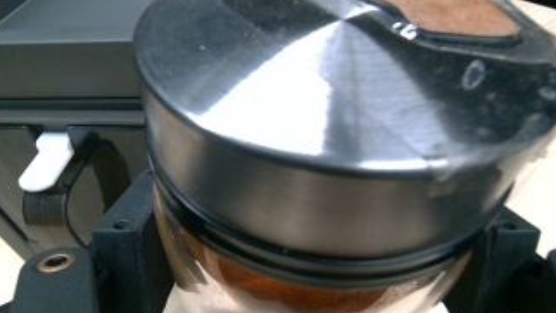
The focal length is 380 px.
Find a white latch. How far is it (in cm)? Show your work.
Pixel: (49, 159)
Endpoints: (34, 191), (62, 131)
Size in the image = √((62 − 34)² + (191 − 131)²) = 66 px
Real size ≈ 1.9 cm
Distance from the camera = focal length × real size ÷ size in the image = 380 × 1.9 ÷ 66 = 10.9 cm
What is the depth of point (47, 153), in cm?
10.1
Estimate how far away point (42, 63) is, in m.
0.110
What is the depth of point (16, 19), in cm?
19.2
